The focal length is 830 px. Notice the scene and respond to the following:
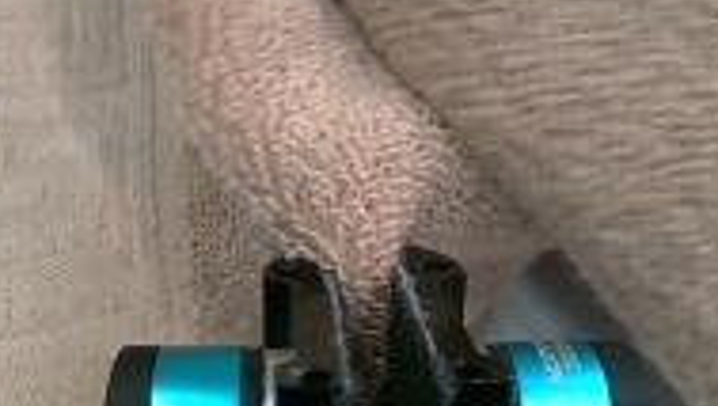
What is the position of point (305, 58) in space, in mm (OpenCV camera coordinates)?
(-7, -18, 108)

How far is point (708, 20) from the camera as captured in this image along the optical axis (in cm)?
12.4

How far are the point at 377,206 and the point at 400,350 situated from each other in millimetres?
19

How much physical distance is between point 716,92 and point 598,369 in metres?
0.06

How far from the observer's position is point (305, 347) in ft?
0.28

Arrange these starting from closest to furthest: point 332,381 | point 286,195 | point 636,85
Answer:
point 332,381
point 286,195
point 636,85

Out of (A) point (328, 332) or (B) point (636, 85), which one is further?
(B) point (636, 85)

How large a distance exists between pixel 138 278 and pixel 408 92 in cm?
4.8

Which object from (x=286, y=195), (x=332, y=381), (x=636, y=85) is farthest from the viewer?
(x=636, y=85)

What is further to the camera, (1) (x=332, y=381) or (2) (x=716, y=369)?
(2) (x=716, y=369)

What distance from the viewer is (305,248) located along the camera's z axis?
0.10 metres

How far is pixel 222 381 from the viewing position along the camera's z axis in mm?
81

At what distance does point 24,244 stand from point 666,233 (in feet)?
0.32

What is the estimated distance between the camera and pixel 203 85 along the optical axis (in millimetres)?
106

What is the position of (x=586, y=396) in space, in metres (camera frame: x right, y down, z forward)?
(0.022, 0.019, 0.081)

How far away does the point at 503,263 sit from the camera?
137 mm

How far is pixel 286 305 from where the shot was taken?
0.314 ft

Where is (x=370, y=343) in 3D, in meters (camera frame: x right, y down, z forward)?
(0.001, 0.018, 0.103)

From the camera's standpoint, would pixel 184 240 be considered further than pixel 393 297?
Yes

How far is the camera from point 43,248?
0.412 feet

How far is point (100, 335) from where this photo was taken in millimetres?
117

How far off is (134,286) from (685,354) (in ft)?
0.26
